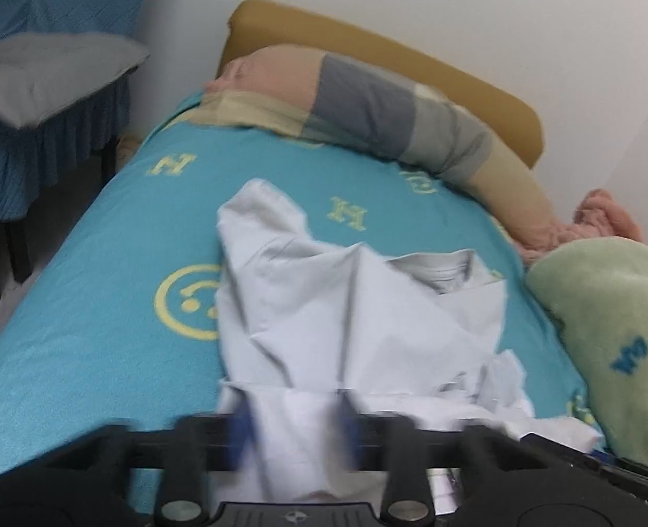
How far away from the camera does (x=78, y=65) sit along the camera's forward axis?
20.48 inches

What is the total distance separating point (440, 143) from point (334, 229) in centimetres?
31.4

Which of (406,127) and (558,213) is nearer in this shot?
(406,127)

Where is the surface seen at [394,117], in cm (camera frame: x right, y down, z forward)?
(11.1, -22.6, 56.5)

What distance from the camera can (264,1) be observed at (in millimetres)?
744

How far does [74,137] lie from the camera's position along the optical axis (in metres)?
0.630

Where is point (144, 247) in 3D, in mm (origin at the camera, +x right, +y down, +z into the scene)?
(-143, -15, 287)

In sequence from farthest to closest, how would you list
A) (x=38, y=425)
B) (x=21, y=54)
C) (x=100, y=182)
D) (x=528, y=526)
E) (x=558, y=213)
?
(x=558, y=213), (x=100, y=182), (x=21, y=54), (x=38, y=425), (x=528, y=526)

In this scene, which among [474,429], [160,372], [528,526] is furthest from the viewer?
[160,372]

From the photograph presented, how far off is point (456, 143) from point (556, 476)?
2.009ft

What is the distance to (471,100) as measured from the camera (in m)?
0.830

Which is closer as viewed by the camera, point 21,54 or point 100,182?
point 21,54

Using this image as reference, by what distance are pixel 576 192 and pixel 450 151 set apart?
78.0 cm

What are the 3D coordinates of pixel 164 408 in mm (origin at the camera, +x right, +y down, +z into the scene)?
(-88, 79, 192)

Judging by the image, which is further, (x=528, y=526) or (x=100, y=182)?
(x=100, y=182)

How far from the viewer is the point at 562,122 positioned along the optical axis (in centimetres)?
93.8

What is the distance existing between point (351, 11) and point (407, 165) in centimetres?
51.6

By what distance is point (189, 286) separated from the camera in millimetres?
269

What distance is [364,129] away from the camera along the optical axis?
55.7cm

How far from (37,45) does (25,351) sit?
28.25 inches

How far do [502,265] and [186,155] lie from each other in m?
0.428

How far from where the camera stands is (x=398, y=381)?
21.3cm

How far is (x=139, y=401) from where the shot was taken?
0.620 feet
